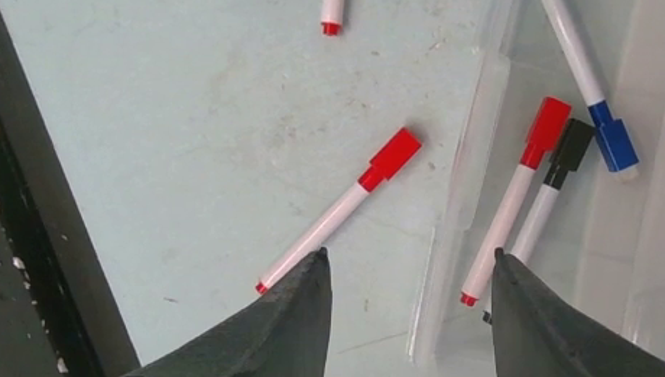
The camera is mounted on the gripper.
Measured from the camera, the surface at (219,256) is 12 inches away.
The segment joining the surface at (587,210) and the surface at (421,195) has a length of 3 inches.
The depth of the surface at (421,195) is 12 inches.
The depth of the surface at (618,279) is 12 inches.
